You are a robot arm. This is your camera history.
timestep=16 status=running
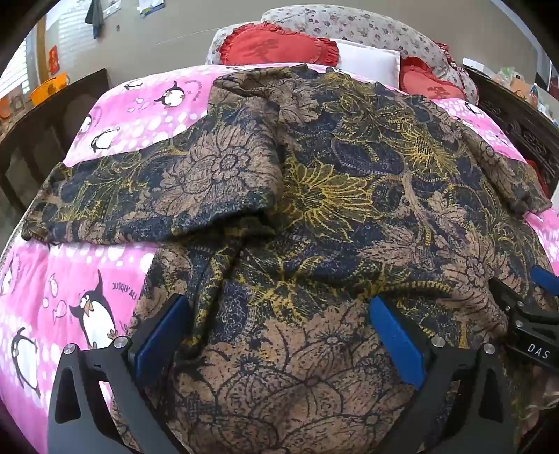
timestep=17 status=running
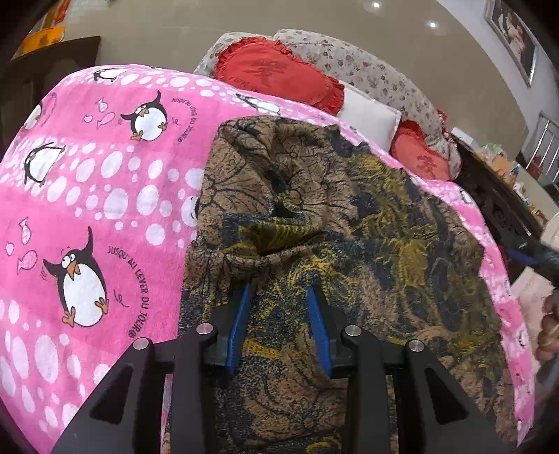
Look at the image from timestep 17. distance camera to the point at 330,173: 7.1 inches
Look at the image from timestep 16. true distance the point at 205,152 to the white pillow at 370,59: 31.8 inches
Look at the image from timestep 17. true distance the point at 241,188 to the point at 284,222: 1.4 inches
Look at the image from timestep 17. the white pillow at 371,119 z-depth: 25.0 inches
